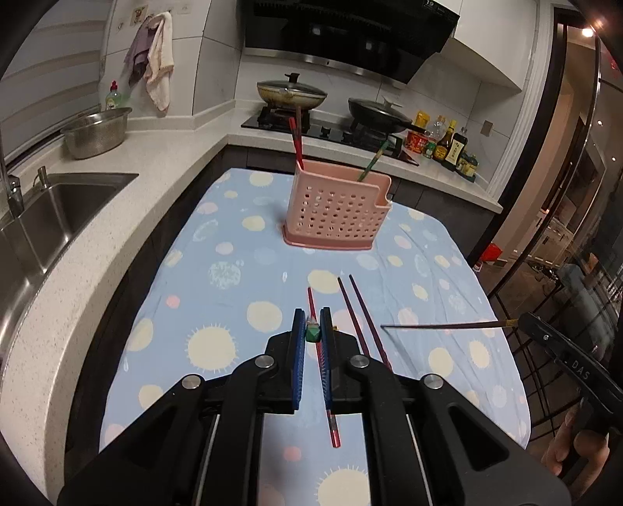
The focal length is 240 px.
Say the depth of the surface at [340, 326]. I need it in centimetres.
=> 33.3
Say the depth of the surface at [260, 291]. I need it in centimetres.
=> 34.5
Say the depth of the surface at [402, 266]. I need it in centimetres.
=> 47.0
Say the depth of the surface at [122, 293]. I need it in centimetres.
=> 26.6
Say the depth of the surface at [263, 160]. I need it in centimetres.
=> 80.6
